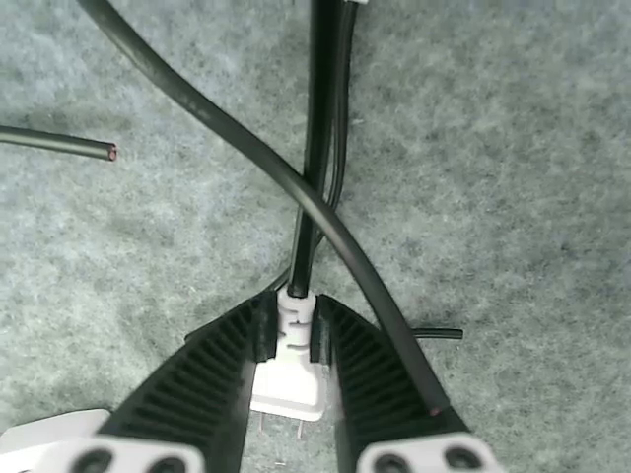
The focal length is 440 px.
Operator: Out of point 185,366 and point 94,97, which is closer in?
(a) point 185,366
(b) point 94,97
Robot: a
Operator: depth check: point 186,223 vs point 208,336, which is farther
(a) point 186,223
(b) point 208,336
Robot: a
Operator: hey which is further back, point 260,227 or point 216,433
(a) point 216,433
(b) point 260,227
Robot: b
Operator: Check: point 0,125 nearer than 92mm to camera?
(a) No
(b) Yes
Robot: a
